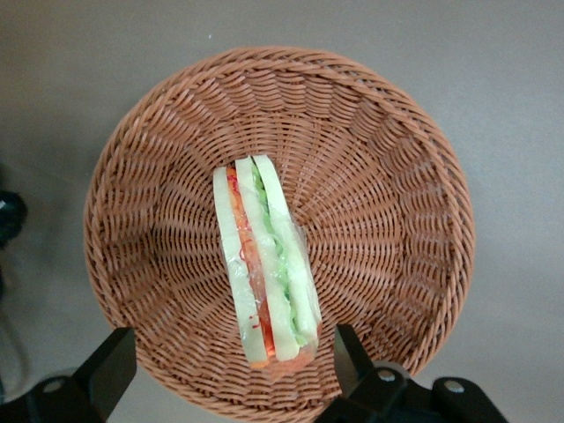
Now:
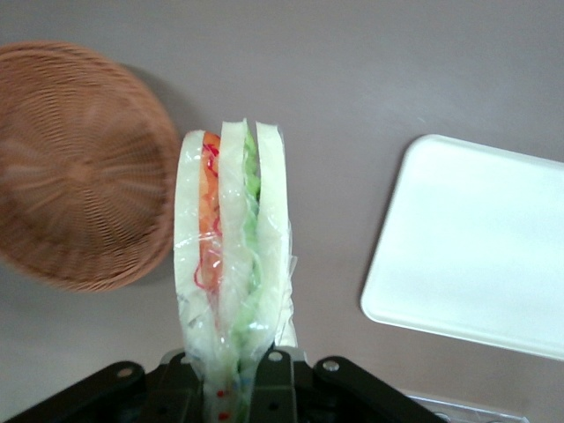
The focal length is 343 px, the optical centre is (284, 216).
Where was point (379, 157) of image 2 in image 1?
out of view
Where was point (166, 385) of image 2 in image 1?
on the gripper
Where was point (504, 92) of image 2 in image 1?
out of view
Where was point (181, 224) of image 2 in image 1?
moved
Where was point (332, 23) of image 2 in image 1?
out of view
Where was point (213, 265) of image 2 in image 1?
moved
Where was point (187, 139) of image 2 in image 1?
moved
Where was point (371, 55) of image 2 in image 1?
out of view
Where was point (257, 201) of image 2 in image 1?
moved
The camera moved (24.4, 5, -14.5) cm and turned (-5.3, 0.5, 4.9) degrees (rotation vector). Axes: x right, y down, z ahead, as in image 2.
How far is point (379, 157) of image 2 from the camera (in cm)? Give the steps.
In image 1: out of view, so can't triangulate
Estimated depth ≈ 43.4 cm
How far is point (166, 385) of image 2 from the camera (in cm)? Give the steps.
In image 1: it moves with the camera, so can't triangulate
Estimated depth ≈ 9.6 cm
